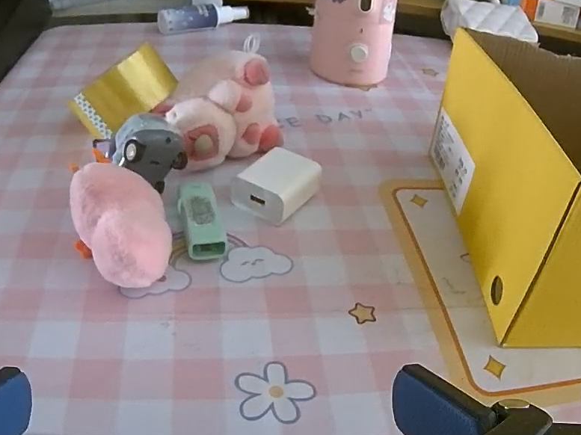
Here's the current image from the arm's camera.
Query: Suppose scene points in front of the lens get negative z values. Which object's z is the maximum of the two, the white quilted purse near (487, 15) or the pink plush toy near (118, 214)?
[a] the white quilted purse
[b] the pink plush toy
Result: b
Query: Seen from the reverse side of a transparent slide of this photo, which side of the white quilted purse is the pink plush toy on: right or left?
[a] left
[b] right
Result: b
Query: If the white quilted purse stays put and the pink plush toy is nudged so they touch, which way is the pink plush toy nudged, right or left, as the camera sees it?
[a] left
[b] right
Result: b
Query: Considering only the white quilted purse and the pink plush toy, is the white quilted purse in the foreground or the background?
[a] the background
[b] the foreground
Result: a
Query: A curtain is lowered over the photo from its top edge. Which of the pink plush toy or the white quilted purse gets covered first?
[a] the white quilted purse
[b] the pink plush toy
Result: a
